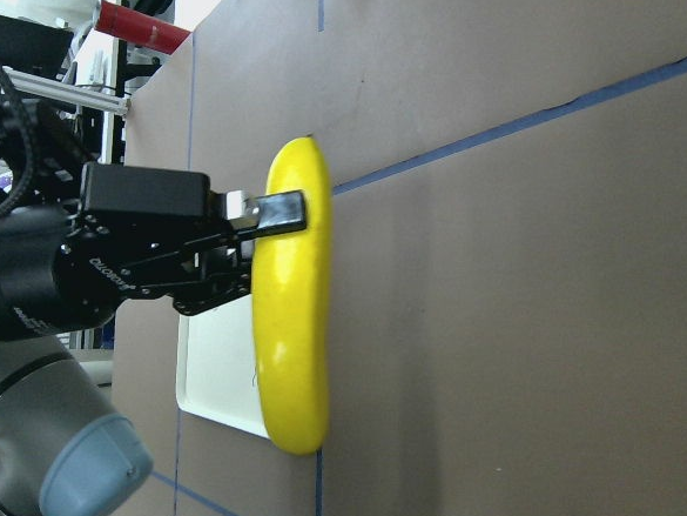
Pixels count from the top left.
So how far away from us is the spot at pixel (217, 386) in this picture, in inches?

31.3 in

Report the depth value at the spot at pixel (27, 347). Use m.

0.373 m

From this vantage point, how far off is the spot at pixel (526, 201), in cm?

41.2 cm

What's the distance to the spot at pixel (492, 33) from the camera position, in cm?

45.3 cm

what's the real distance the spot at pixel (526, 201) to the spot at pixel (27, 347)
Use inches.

14.7 in

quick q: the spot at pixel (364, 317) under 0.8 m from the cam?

yes

